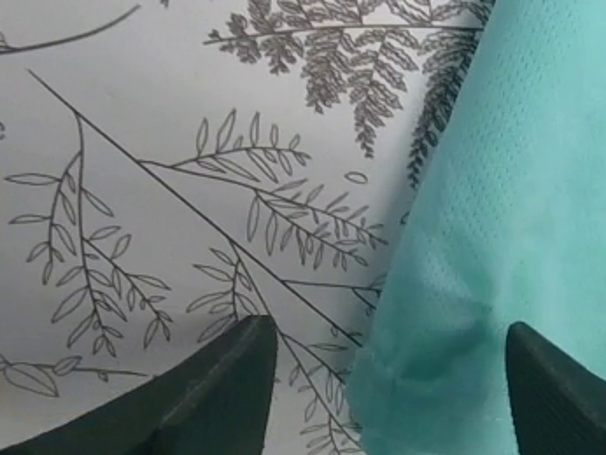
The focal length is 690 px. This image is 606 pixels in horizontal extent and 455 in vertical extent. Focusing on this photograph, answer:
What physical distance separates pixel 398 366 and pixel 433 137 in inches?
2.05

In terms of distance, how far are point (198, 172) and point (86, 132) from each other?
0.022m

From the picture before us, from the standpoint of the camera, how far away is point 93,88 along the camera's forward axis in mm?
133

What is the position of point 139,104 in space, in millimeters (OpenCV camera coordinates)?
(-31, -23, 136)

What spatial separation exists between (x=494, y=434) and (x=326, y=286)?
0.183ft

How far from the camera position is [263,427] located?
14.0 cm

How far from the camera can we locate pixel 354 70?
5.54 inches

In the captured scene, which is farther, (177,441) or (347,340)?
(347,340)

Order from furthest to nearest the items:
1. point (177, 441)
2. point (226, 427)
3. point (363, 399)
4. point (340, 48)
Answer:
point (363, 399) > point (340, 48) > point (226, 427) > point (177, 441)

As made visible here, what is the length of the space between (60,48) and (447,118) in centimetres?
7.7

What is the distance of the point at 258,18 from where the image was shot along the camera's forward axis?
134 mm

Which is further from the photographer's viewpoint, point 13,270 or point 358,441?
point 358,441

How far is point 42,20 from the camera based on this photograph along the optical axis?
0.128m

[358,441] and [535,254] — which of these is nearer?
[535,254]

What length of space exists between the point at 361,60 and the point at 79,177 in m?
0.060

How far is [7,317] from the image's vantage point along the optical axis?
14.7 centimetres

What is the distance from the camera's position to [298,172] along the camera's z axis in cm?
14.6

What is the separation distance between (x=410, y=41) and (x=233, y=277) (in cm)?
6.3

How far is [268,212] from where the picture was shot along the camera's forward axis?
14.9cm

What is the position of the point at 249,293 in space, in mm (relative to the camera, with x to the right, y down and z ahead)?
(-12, 15, 155)

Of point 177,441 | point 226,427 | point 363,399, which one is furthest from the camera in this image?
point 363,399

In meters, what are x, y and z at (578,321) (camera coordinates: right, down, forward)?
(0.073, 0.025, 0.174)

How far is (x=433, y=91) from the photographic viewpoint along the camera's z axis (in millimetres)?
145
